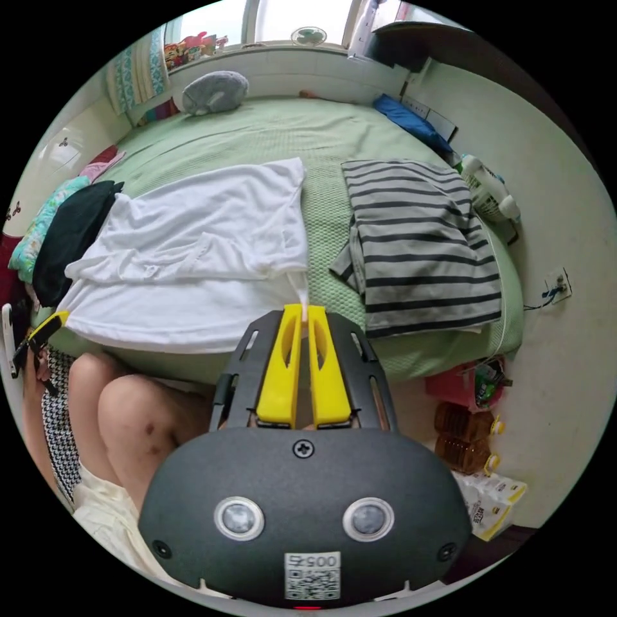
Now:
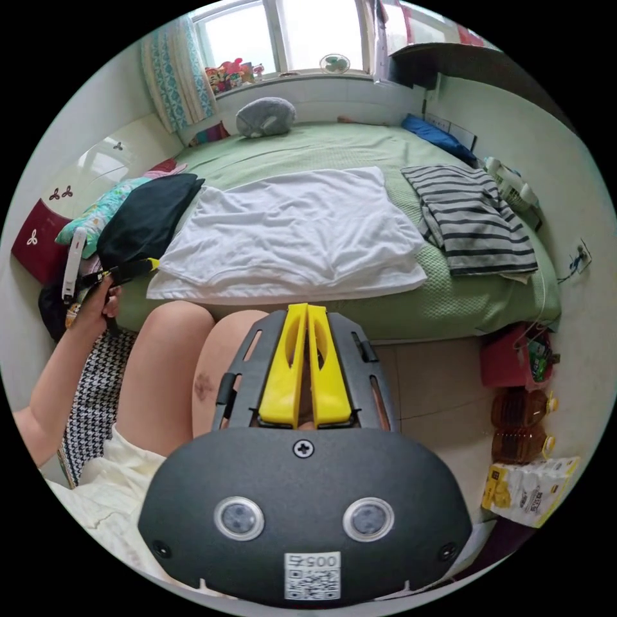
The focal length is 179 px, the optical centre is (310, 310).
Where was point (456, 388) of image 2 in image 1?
[396, 398]
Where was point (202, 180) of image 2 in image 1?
[121, 185]
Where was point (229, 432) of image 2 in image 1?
on the gripper
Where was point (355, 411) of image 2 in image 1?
on the gripper
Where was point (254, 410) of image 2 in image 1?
on the gripper
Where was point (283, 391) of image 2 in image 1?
moved
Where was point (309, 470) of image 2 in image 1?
on the gripper
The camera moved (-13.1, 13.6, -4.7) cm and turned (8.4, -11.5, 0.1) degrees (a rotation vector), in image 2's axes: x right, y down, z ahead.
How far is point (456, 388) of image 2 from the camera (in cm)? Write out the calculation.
Match in image 1: (396, 398)
Lens distortion: too large to triangulate
Estimated depth ≈ 57.9 cm
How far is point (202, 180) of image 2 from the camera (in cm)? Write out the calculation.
Match in image 1: (121, 185)
Lens distortion: too large to triangulate
Estimated depth ≈ 49.7 cm
